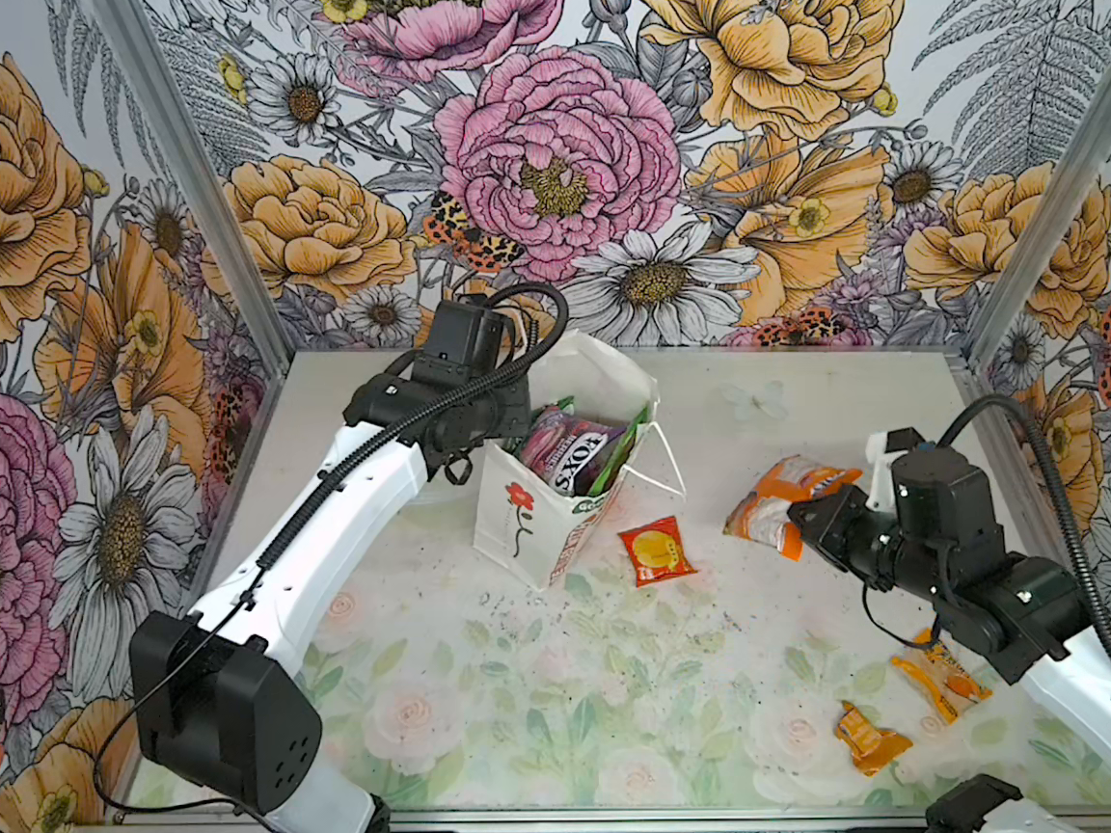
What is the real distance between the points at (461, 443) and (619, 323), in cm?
67.5
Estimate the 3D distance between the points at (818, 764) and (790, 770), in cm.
3.4
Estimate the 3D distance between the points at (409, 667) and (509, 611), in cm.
13.7
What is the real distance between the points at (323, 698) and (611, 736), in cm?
34.3
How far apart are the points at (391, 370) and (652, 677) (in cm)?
50.3
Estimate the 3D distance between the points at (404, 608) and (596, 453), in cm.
34.0
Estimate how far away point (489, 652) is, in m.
0.906
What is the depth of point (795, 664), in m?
0.897
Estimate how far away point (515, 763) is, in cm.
82.1
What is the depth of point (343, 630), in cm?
92.7
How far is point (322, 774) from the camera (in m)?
0.562
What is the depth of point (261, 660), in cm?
42.2
